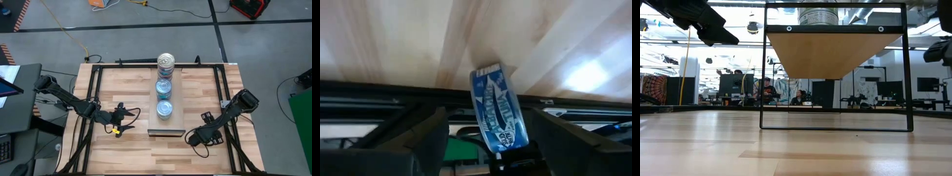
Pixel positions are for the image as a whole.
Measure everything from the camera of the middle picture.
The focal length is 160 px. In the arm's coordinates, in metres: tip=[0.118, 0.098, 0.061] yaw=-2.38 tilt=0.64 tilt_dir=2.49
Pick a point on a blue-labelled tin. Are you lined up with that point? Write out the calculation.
Blue-labelled tin: at (498, 110)
Going straight down, the gripper lands at: (480, 46)
Offset right in the image ≈ 0.008 m
Offset up in the image ≈ -0.023 m
Image right, in the arm's axes = (cos(yaw), sin(yaw)) = (cos(-2.38), sin(-2.38)) = (-0.724, -0.690)
Image up, in the arm's axes = (-sin(yaw), cos(yaw)) = (0.690, -0.724)
Move = offset right × image right + offset up × image up = 0.008 × (-0.724, -0.690) + (-0.023) × (0.690, -0.724) = (-0.022, 0.011) m
New position = tip + move = (0.118, 0.098) + (-0.022, 0.011) = (0.096, 0.109) m
Length of the move = √((-0.022)² + 0.011²) = 0.025 m
Lined up (within 0.02 m)? 0.025 ≥ 0.02, so no
